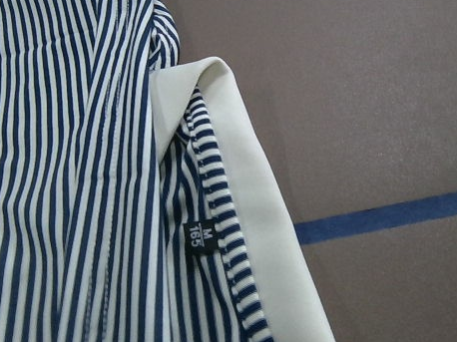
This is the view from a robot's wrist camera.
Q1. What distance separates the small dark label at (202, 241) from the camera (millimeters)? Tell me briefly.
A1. The z-distance from the camera to the small dark label at (202, 241) is 189 mm.

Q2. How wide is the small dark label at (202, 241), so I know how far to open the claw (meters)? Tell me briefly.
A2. The width across the small dark label at (202, 241) works out to 0.014 m.

